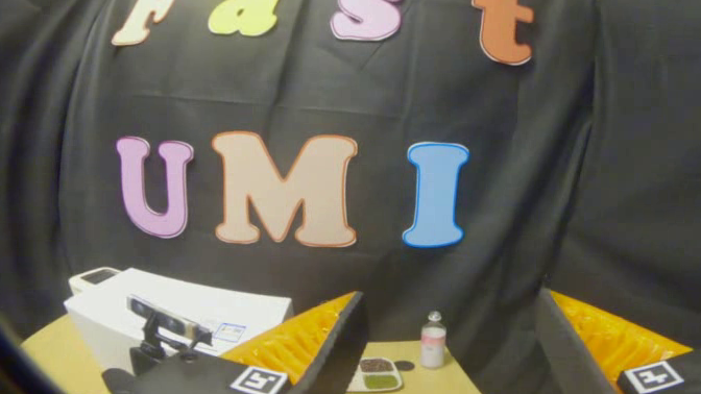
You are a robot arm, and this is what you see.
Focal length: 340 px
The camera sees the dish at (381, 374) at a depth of 70 cm.
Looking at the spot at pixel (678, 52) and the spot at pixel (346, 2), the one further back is the spot at pixel (346, 2).
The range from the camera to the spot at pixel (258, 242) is 83 cm.
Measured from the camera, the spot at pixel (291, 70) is 78 cm away.
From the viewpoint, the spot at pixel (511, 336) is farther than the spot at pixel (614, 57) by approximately 27 cm.
